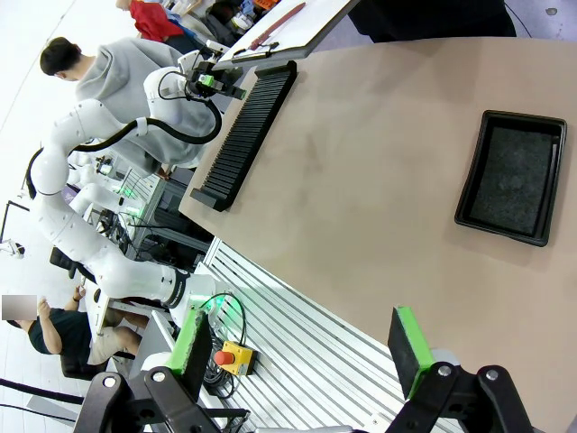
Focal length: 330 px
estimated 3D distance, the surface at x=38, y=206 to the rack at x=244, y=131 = 61 centimeters
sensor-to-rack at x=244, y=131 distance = 92 centimeters
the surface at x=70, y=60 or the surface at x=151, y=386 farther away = the surface at x=70, y=60
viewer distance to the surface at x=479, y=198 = 41 centimeters
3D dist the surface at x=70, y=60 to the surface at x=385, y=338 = 149 centimeters
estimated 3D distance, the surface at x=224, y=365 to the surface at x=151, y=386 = 78 centimeters
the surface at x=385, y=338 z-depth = 45 centimeters
